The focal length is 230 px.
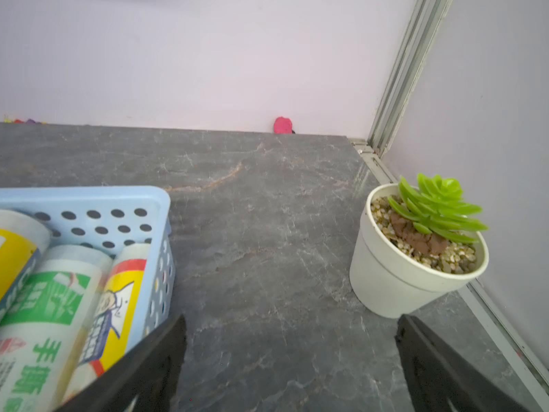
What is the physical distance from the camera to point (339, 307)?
0.213 meters

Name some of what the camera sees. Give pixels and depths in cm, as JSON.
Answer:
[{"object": "basket", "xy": [65, 196], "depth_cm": 16.7}, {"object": "small succulent pot", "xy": [397, 282], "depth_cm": 16.7}]

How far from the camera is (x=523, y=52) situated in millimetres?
249

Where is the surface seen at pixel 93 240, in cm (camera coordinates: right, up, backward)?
(-13.8, -2.4, -18.8)

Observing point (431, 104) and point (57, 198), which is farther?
point (431, 104)

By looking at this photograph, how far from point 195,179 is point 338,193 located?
0.203m

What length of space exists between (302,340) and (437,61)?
0.443 metres

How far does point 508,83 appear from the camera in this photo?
26.6 centimetres

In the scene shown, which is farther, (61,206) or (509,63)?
(509,63)

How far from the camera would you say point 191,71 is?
37.2cm

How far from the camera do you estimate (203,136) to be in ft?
1.337

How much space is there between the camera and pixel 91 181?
0.991 feet

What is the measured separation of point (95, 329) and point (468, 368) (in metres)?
0.188

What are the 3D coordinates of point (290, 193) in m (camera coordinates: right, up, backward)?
(0.024, 0.016, -0.321)

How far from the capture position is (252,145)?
1.318 ft

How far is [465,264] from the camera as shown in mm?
159

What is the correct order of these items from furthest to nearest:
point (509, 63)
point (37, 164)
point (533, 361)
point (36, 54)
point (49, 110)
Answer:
point (49, 110)
point (36, 54)
point (37, 164)
point (509, 63)
point (533, 361)

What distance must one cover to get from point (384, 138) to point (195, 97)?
14.86 inches
